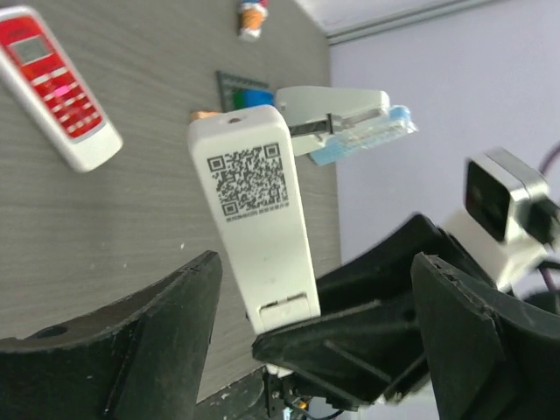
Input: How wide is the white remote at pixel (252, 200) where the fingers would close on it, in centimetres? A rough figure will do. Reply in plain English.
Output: The estimated width of the white remote at pixel (252, 200) is 3 cm.
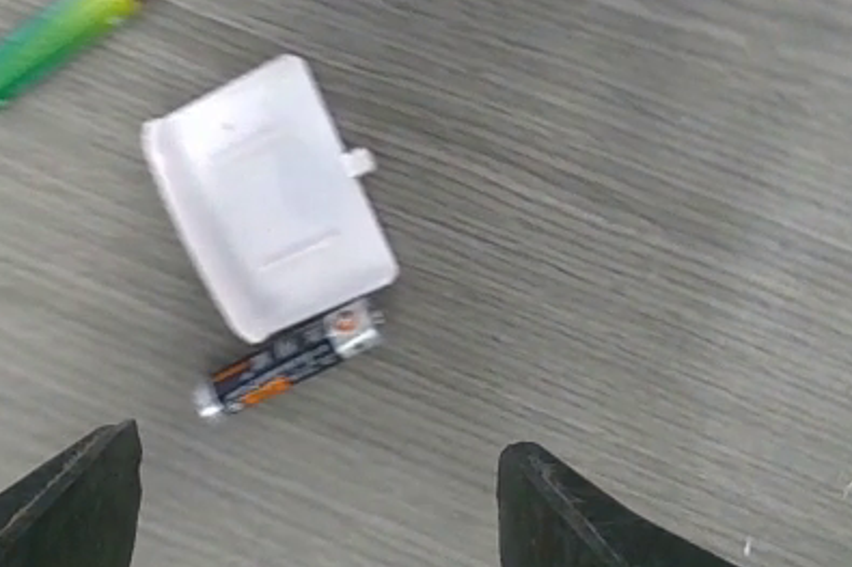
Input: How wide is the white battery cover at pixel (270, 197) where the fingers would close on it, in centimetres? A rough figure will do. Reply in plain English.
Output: The estimated width of the white battery cover at pixel (270, 197) is 4 cm.
